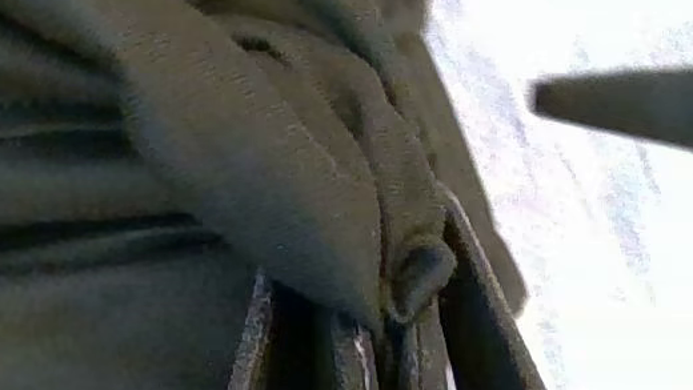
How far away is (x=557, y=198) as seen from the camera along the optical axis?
422 mm

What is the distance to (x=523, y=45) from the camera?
1.385 ft

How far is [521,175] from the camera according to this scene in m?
0.41

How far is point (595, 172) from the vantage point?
1.425ft

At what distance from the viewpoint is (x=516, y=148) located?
414 mm

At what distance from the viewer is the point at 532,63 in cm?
42.4
